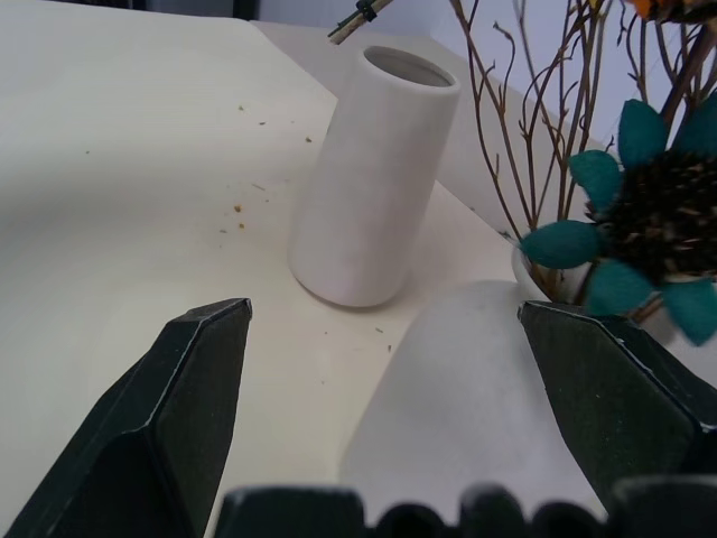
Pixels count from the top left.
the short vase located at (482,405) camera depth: 12.3 cm.
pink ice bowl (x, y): Not in the image.
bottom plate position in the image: Not in the image.
